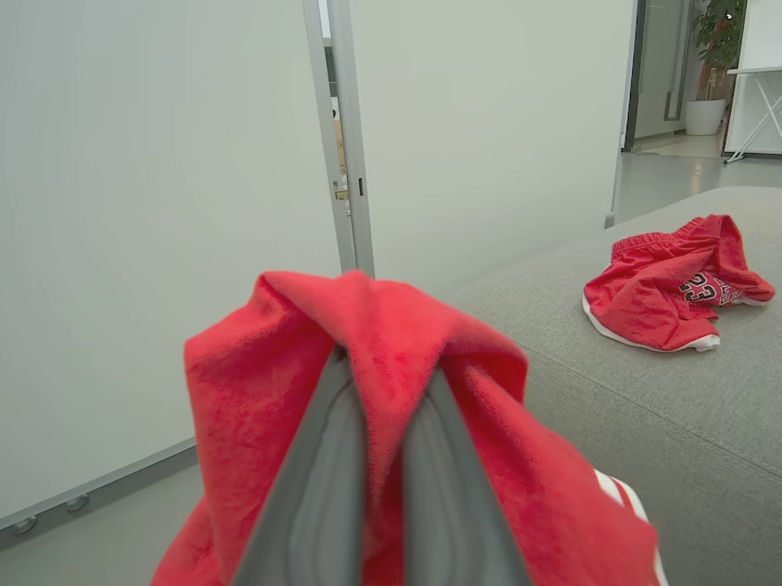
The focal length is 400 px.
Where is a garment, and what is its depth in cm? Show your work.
Position in the image: (675, 273)
Endpoints: (601, 333), (743, 248)
Apparent size = √((743 − 601)² + (333 − 248)²) = 165 px
True size ≈ 18.8 cm
Depth = focal length × true size ÷ apparent size = 400 × 18.8 ÷ 165 = 45.6 cm
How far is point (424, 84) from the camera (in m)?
0.814
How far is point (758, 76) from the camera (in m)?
2.793
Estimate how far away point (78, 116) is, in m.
0.538
